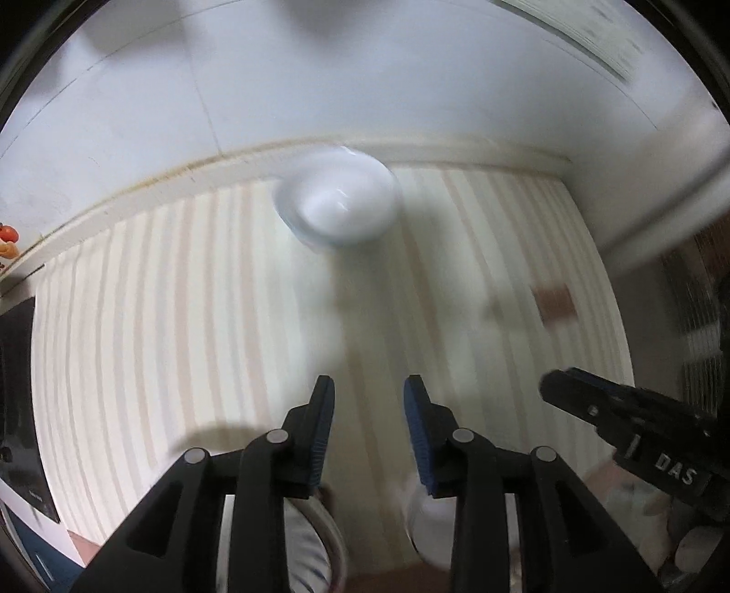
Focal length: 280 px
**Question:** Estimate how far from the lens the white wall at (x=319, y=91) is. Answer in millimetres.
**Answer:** 214

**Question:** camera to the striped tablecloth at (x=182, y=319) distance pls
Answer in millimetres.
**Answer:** 250

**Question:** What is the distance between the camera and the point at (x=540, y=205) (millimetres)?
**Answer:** 351

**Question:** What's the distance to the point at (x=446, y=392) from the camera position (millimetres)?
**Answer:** 264

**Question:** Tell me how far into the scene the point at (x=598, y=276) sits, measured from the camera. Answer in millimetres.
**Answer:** 337

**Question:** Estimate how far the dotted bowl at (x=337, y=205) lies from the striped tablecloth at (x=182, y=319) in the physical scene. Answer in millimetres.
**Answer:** 212

